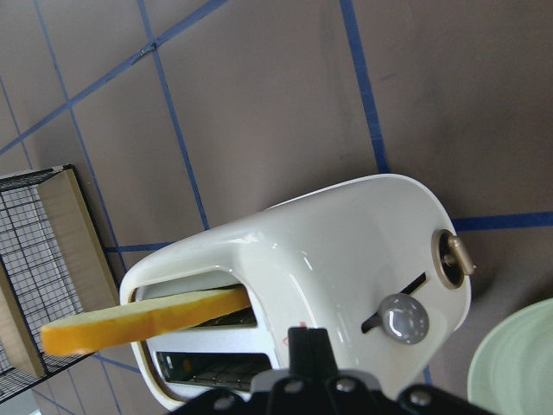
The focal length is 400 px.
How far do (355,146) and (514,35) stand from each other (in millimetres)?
133

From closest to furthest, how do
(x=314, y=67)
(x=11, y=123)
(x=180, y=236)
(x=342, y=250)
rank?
(x=342, y=250), (x=314, y=67), (x=180, y=236), (x=11, y=123)

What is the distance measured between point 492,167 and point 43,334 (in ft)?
0.986

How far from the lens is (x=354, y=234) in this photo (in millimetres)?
214

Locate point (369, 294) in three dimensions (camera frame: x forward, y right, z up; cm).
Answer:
(19.5, 4.3, -4.4)

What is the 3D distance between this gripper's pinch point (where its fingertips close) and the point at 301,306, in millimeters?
33

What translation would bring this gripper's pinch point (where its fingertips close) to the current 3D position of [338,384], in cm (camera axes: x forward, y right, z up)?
(-4.7, 0.5, 0.9)

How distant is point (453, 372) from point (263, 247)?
0.238 m

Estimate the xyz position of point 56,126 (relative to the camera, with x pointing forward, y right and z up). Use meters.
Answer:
(0.666, -0.376, 0.131)

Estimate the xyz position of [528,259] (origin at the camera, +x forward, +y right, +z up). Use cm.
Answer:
(27.7, 17.2, -3.8)

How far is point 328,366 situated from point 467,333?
0.793 feet

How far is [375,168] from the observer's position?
329 millimetres

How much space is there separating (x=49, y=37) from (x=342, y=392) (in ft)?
2.241

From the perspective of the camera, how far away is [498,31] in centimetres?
25.0

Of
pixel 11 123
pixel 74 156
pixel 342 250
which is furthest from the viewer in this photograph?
pixel 11 123

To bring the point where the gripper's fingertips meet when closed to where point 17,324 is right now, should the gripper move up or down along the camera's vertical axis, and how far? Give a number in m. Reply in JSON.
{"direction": "down", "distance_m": 0.121}

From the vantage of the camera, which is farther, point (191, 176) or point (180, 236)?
point (180, 236)

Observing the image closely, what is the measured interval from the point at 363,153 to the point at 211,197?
206mm

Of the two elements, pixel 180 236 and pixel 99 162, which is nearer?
pixel 180 236

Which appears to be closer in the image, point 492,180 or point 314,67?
point 492,180

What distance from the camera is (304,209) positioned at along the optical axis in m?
0.227

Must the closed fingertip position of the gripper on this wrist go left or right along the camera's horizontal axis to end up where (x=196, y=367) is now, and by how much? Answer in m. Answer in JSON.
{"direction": "left", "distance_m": 0.078}

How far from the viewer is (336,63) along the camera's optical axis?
1.063ft

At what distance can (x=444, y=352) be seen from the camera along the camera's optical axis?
0.338m

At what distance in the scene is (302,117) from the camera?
35.9 cm

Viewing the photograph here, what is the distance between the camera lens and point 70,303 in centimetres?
81.7

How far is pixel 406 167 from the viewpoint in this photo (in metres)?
0.312
